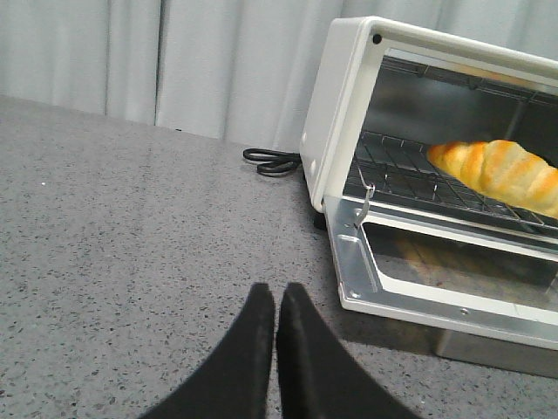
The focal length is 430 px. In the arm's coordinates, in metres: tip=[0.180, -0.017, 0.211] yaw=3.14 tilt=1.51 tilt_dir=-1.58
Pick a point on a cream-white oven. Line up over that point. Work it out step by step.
Cream-white oven: at (335, 113)
Going straight down, the gripper lands: below the image
Gap right in the image ≈ 0.057 m
Gap up in the image ≈ 0.289 m
Image right, in the arm's axes = (cos(yaw), sin(yaw)) = (cos(3.14), sin(3.14)) = (-1.000, 0.002)
Image up, in the arm's axes = (-sin(yaw), cos(yaw)) = (-0.002, -1.000)
Move = gap right × image right + gap up × image up = 0.057 × (-1.000, 0.002) + 0.289 × (-0.002, -1.000) = (-0.058, -0.289) m
Goal = tip + move = (0.180, -0.017) + (-0.058, -0.289) = (0.122, -0.306) m
Distance to move = √((-0.058)² + (-0.289)²) = 0.295 m
Lined up to begin with (within 0.02 m)? 0.295 ≥ 0.02, so no
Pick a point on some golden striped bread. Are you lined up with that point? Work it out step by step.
Golden striped bread: at (499, 174)
Going straight down, the gripper lands: below the image
Gap right in the image ≈ 0.210 m
Gap up in the image ≈ 0.265 m
Image right, in the arm's axes = (cos(yaw), sin(yaw)) = (cos(3.14), sin(3.14)) = (-1.000, 0.002)
Image up, in the arm's axes = (-sin(yaw), cos(yaw)) = (-0.002, -1.000)
Move = gap right × image right + gap up × image up = 0.210 × (-1.000, 0.002) + 0.265 × (-0.002, -1.000) = (-0.211, -0.265) m
Goal = tip + move = (0.180, -0.017) + (-0.211, -0.265) = (-0.031, -0.282) m
Distance to move = √((-0.211)² + (-0.265)²) = 0.339 m
Lined up (within 0.02 m)? 0.339 ≥ 0.02, so no
